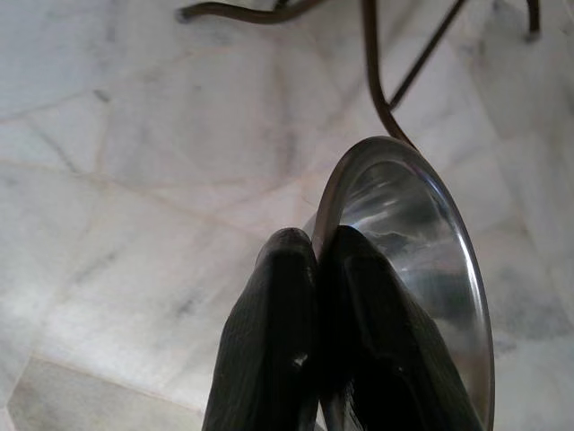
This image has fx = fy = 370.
further back: the surface at (413, 171) or the surface at (247, 150) ... the surface at (247, 150)
further back: the surface at (353, 108) or the surface at (49, 219) ... the surface at (353, 108)
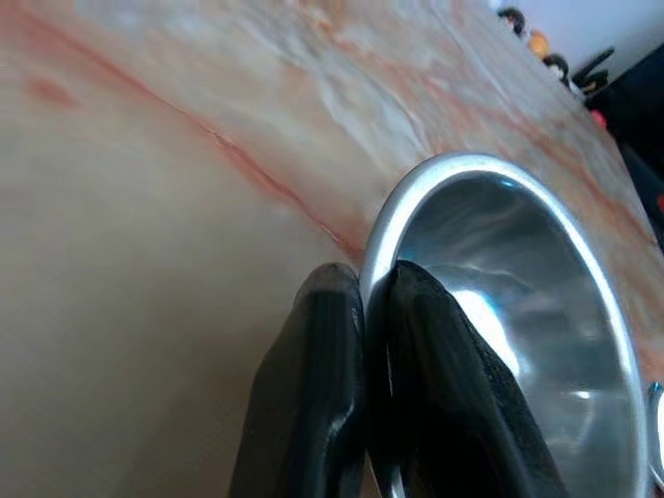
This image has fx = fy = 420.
further back: the surface at (623, 222) or the surface at (619, 333) ... the surface at (623, 222)
further back: the surface at (375, 349) or the surface at (528, 326) ... the surface at (528, 326)
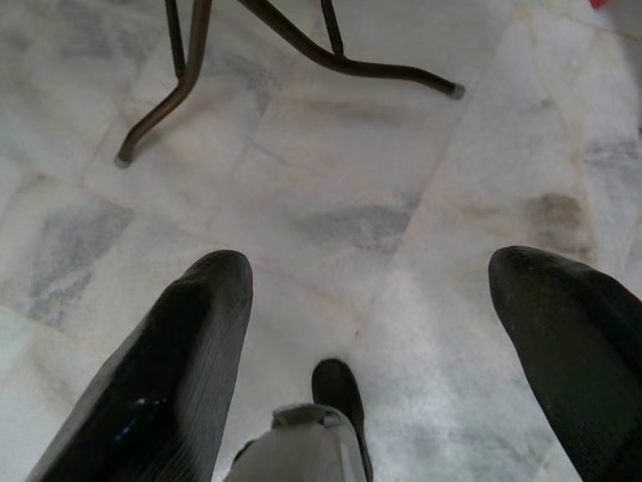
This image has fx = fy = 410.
further back: the surface at (407, 74) or the surface at (501, 281) ... the surface at (407, 74)
